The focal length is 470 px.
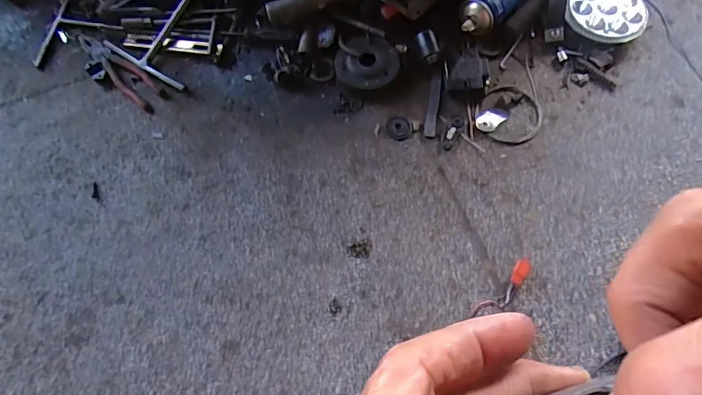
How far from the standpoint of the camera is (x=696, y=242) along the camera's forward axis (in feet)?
0.35

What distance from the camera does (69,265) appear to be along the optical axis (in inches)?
26.51

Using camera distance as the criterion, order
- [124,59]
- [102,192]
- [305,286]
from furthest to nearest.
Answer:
[124,59], [102,192], [305,286]

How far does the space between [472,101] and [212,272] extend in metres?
0.47

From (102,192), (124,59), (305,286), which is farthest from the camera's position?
(124,59)

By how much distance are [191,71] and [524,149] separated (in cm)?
56.8

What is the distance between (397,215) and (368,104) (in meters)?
0.20

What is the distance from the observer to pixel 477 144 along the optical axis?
2.348 feet

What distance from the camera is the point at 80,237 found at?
688 mm

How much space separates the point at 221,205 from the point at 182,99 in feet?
0.69

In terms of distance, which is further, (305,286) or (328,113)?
(328,113)

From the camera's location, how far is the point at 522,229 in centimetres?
66.0

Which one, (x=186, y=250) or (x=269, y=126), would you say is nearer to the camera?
(x=186, y=250)

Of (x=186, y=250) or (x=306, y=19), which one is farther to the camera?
(x=306, y=19)

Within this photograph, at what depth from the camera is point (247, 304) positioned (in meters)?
0.63

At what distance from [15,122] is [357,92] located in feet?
1.90

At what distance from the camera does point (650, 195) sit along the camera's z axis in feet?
2.22

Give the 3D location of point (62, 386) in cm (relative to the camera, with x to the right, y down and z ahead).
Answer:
(-37.1, 24.3, 59.9)

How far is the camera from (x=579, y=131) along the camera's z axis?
722mm

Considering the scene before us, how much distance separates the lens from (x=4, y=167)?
75.1 centimetres

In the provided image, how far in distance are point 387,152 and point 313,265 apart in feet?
0.68

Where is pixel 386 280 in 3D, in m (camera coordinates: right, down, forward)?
(0.049, 0.113, 0.635)

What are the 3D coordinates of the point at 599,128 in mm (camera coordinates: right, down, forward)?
(387, -108, 726)
